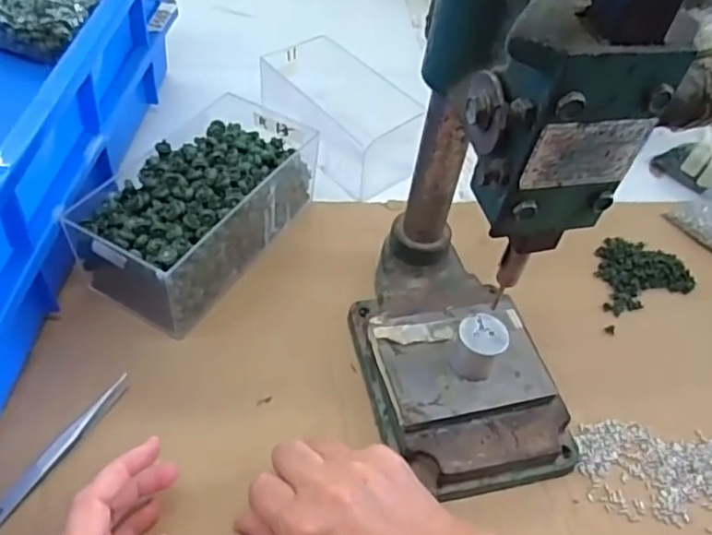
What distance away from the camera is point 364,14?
28.91 inches

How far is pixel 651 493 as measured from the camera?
38.7cm

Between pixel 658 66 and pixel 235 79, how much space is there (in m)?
0.494

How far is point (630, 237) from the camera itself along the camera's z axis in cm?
53.5

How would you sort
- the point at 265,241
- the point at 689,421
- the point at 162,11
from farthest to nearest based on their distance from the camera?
the point at 162,11 → the point at 265,241 → the point at 689,421

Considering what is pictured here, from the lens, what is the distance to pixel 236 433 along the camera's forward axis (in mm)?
392

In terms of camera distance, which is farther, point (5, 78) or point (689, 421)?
point (5, 78)

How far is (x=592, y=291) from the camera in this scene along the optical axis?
1.610 feet

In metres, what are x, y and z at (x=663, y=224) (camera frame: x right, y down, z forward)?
(0.267, -0.037, 0.547)

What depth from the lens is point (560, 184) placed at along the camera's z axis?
264 mm

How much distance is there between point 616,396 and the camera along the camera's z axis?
42.8cm

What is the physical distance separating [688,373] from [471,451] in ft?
0.620

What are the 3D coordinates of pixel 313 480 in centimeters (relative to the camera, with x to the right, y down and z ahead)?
(-2.2, 10.7, 31.8)

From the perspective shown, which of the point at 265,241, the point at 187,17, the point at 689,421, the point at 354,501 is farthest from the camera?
the point at 187,17

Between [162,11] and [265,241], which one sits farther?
[162,11]

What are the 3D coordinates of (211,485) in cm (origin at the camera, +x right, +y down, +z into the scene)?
(-8.5, 12.8, 36.9)

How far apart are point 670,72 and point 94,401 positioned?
35.5 cm

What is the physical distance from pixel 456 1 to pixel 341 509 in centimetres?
25.5

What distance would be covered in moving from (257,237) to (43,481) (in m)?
0.210

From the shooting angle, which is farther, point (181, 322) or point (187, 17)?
point (187, 17)

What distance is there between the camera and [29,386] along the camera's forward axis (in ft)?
1.297

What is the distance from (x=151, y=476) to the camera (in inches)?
12.87

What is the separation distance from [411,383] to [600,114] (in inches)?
7.78
